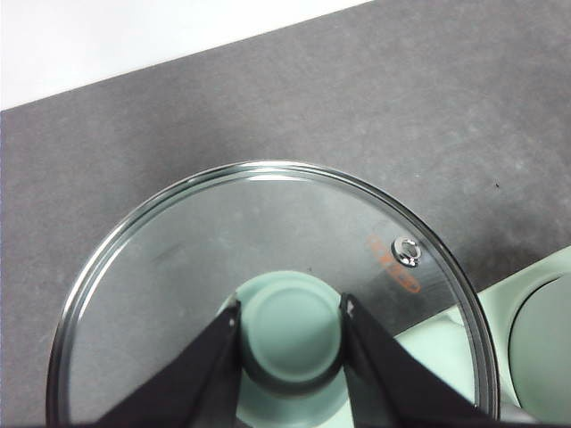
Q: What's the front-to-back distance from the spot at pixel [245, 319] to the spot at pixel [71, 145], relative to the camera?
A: 30.8 centimetres.
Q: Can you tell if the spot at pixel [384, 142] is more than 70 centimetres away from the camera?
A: No.
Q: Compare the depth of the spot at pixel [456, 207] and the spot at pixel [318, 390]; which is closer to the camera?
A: The spot at pixel [318, 390].
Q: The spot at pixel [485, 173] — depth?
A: 43.6 centimetres.
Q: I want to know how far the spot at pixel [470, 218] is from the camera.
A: 41.3 centimetres.
